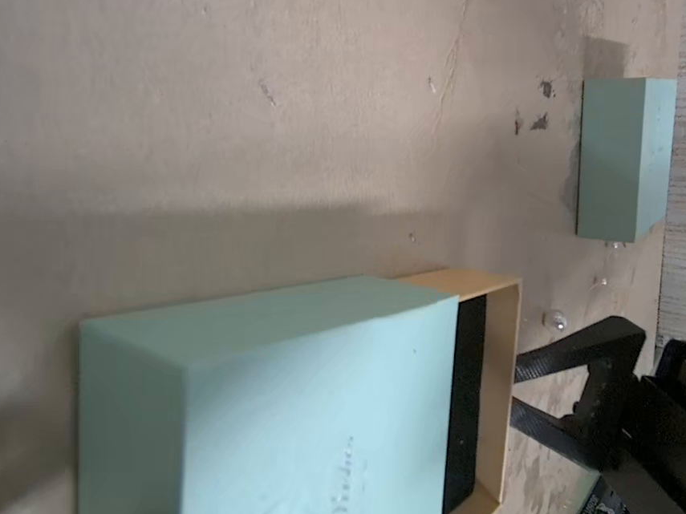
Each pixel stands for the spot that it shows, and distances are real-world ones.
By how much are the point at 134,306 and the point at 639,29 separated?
40.5 cm

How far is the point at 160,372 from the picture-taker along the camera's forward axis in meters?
0.093

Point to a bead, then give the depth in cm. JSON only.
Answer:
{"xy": [554, 319], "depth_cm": 30.2}

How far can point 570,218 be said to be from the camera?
0.311m

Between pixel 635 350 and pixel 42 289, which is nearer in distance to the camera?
pixel 42 289

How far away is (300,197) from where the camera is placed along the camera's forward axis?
149mm

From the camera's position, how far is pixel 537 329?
0.950 feet

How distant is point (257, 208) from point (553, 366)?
0.475ft

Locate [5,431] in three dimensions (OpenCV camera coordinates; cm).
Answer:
(-6.0, 2.9, 10.5)

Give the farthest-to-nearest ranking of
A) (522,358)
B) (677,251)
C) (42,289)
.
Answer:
(677,251), (522,358), (42,289)

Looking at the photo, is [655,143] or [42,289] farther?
[655,143]

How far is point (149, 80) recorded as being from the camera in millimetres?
115

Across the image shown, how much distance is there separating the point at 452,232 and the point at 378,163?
5.3 centimetres

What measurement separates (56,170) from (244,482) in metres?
0.063

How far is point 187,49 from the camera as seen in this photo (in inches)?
4.73

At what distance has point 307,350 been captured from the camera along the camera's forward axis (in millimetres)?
106

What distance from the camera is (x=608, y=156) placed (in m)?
0.302

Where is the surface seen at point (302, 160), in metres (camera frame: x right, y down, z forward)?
(-0.010, -0.025, 0.148)
